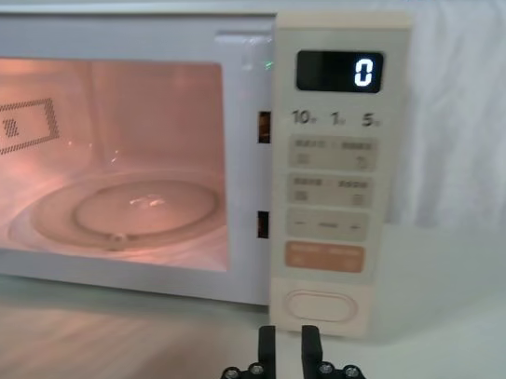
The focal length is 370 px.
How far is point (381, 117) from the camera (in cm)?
22.4
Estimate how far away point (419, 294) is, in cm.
37.5
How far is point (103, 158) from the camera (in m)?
0.605
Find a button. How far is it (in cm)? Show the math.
Position in the image: (320, 305)
Endpoints: (286, 303), (357, 310)
Size in pixels = sqrt((357 - 286)^2 + (310 - 303)^2) = 71 px
Actual size ≈ 5.5 cm
Distance = focal length * actual size / size in pixels = 370 * 5.5 / 71 = 28.7 cm
